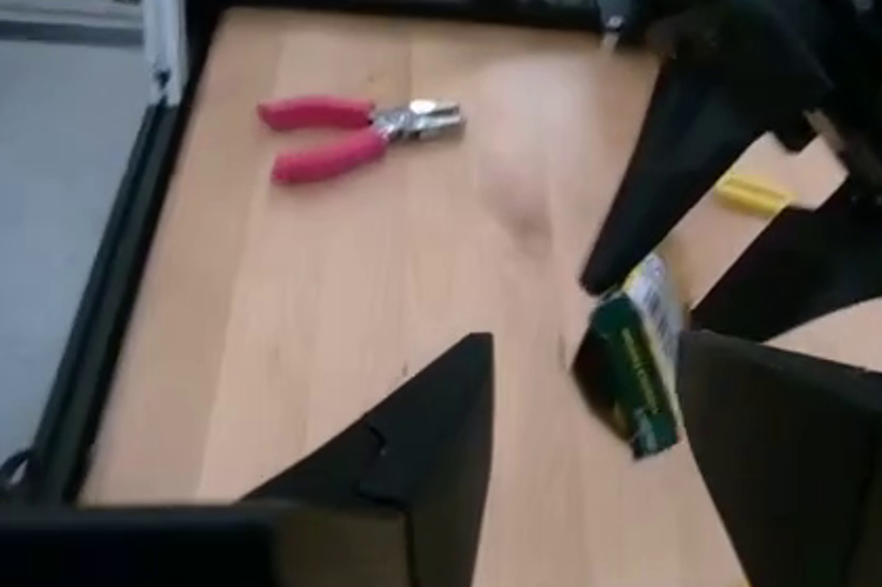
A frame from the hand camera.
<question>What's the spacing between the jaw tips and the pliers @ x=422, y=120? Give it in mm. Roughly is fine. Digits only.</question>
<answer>380</answer>
